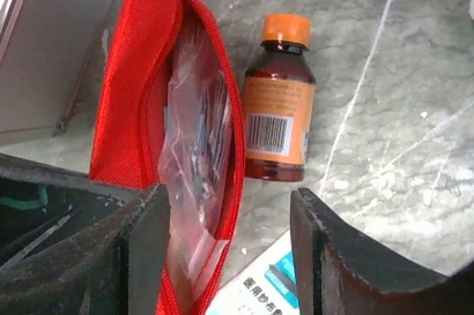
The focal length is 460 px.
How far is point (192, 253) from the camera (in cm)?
20.8
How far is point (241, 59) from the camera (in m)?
0.30
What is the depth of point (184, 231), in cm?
20.8
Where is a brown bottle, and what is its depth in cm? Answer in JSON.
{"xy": [280, 81], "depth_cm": 26.3}
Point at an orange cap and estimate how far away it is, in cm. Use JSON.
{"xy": [286, 28], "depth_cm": 26.8}
